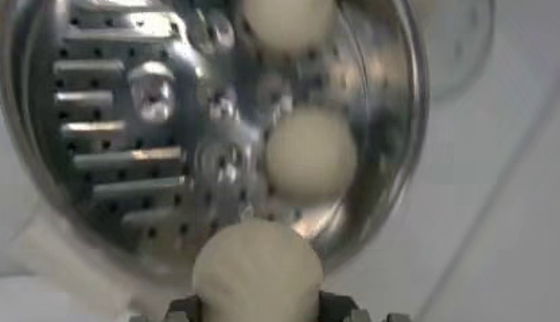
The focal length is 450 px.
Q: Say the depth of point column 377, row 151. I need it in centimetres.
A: 37.4 centimetres.
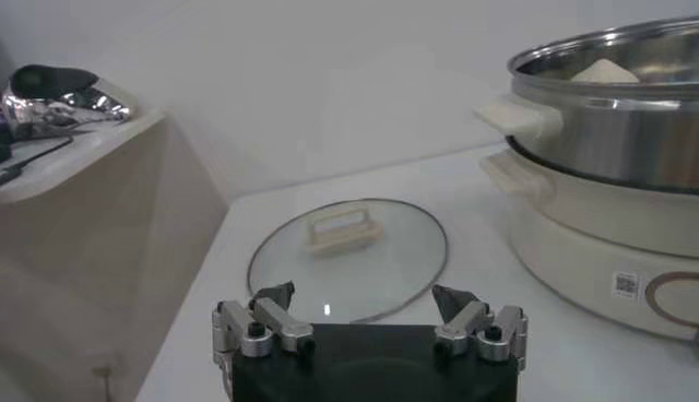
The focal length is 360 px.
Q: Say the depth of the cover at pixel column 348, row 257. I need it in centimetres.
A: 49.3 centimetres.
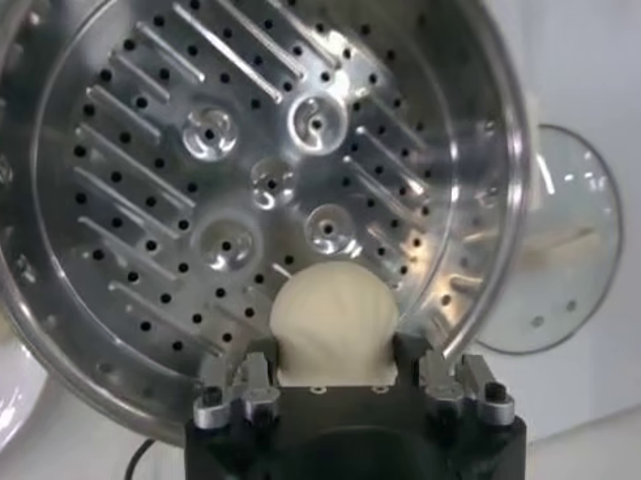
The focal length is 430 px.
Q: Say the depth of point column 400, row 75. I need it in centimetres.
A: 30.8 centimetres.
